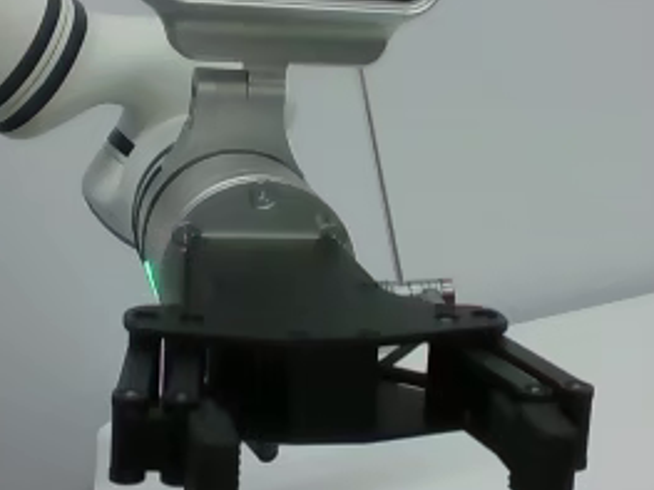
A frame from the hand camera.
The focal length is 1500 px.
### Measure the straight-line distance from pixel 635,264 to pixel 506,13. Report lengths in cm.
~17.2 centimetres

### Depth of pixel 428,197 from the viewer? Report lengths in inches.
~34.9 inches

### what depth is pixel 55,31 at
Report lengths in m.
~0.563 metres

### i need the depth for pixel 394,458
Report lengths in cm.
~69.8 centimetres

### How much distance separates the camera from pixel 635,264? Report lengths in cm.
~91.1 centimetres

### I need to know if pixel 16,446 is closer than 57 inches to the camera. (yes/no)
yes

